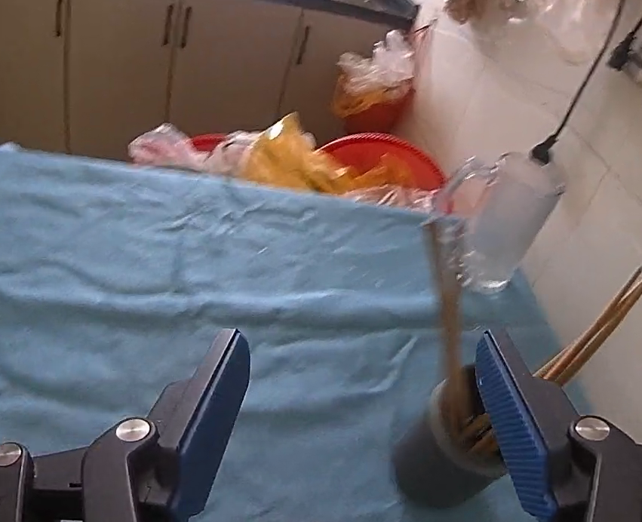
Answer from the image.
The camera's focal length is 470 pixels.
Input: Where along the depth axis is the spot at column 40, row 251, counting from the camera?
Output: approximately 39.5 cm
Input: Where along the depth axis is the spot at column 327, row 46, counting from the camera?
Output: approximately 130.7 cm
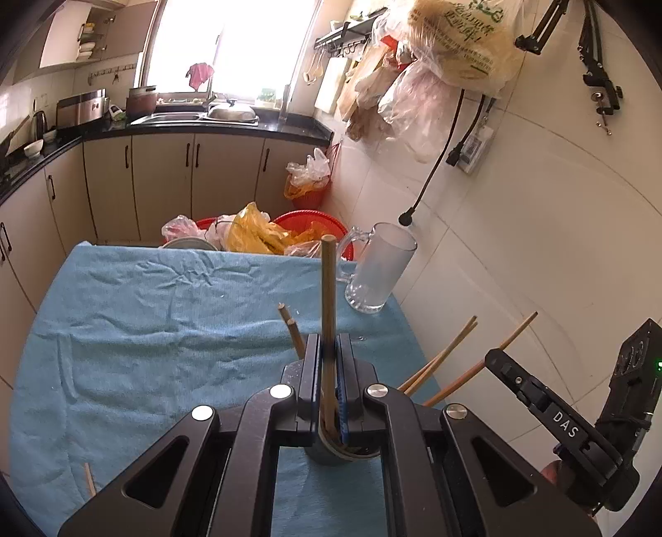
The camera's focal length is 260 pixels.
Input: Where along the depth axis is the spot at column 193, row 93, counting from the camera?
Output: approximately 123.7 cm
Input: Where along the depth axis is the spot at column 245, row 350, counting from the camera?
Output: approximately 33.3 cm
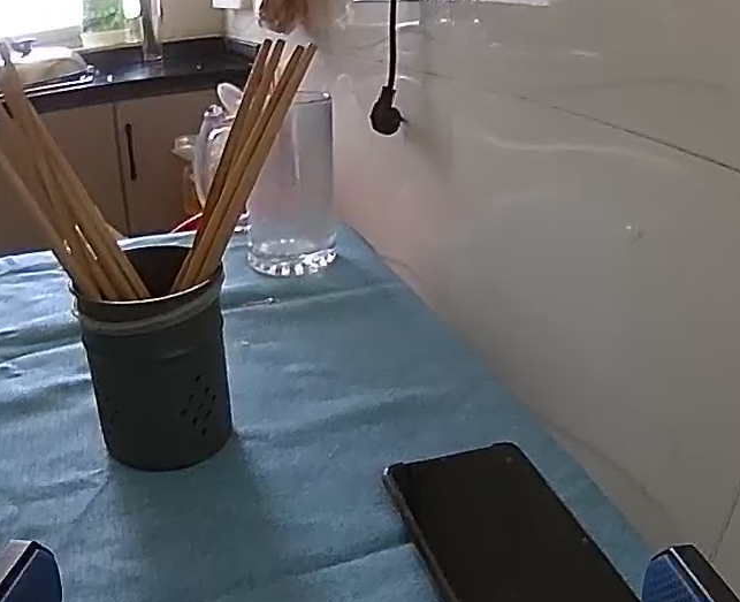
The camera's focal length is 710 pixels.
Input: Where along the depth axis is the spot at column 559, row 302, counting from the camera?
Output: approximately 57.7 cm
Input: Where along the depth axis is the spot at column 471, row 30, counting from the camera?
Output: approximately 64.1 cm
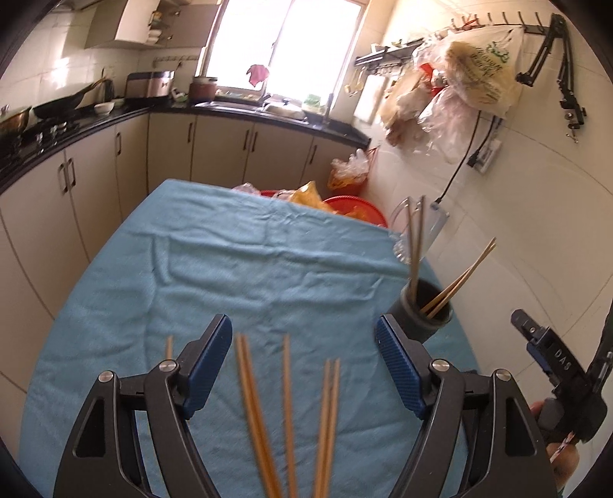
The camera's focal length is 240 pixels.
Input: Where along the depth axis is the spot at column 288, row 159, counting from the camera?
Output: approximately 137.2 cm
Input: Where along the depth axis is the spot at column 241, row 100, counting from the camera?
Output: approximately 150.3 cm
